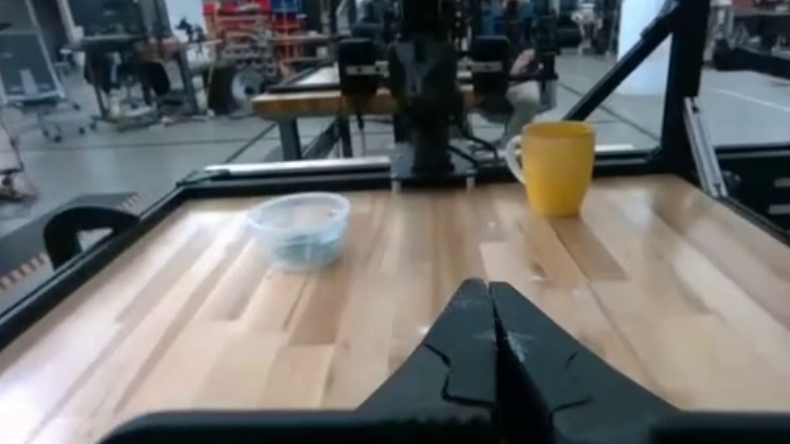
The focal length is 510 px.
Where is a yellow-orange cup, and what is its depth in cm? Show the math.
Position in the image: (560, 142)
Endpoints: (549, 124), (549, 215)
Span in the image = 215 - 124 = 91 px
Real span: about 11.2 cm
Depth = focal length * real span / span in the image = 510 * 11.2 / 91 = 62.8 cm
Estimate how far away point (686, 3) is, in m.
0.673
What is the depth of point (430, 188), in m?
0.739
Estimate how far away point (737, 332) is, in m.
0.394
